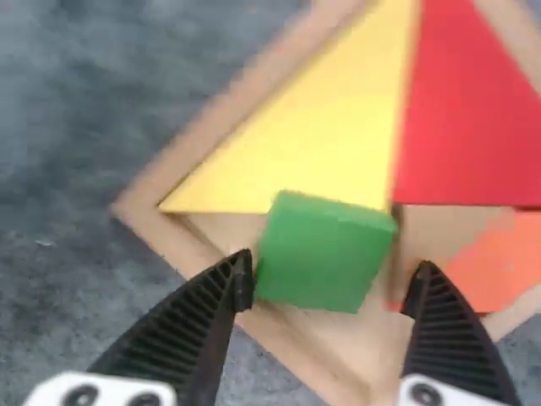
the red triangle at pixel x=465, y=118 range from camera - 11.1 cm
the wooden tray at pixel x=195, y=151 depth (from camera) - 11.2 cm
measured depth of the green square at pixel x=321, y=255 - 11.5 cm
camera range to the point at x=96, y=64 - 11.4 cm
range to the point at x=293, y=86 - 11.1 cm
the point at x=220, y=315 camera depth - 9.9 cm
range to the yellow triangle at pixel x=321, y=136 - 11.4 cm
